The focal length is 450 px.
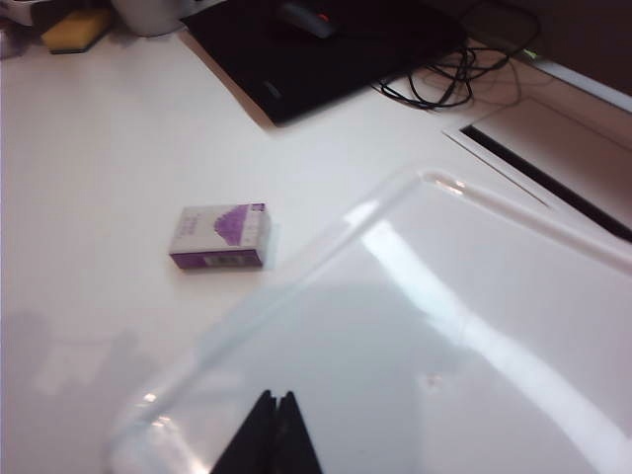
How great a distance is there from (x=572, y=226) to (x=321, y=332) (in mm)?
219

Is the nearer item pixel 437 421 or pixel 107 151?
pixel 437 421

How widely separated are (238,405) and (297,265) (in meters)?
0.12

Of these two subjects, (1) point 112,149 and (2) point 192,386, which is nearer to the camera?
(2) point 192,386

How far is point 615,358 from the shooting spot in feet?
0.94

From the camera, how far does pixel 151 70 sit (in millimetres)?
654

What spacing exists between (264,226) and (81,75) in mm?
484

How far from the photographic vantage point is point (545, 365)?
0.29m

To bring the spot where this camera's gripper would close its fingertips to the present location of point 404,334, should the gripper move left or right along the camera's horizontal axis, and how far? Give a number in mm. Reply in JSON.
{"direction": "right", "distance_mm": 68}

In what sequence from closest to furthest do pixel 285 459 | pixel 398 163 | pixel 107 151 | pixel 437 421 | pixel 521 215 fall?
pixel 285 459
pixel 437 421
pixel 521 215
pixel 398 163
pixel 107 151

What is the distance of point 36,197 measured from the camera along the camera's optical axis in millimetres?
485

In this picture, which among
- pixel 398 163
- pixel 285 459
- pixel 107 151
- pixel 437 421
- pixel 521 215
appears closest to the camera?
pixel 285 459

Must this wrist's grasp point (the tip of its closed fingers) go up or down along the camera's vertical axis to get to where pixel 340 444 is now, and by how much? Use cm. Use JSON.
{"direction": "down", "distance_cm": 9.1}

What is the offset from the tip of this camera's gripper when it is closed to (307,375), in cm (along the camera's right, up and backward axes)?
(-0.1, -5.9, -21.2)

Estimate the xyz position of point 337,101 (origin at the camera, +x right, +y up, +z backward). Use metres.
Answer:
(0.018, 0.160, -0.533)

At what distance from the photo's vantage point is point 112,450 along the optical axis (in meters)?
0.29

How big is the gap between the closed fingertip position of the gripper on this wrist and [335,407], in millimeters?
210

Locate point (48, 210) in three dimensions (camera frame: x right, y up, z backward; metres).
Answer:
(-0.281, 0.026, -0.466)

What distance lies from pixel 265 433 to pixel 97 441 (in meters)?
0.27

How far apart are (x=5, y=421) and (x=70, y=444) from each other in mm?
60

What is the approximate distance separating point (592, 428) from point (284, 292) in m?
0.22

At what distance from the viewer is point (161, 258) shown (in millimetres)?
400

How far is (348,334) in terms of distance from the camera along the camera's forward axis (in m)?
0.33

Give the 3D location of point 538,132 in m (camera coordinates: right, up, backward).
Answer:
(0.213, 0.101, -0.444)

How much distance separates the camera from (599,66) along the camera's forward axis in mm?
435

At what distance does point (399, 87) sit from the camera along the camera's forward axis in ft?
1.75

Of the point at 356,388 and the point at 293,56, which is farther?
the point at 293,56
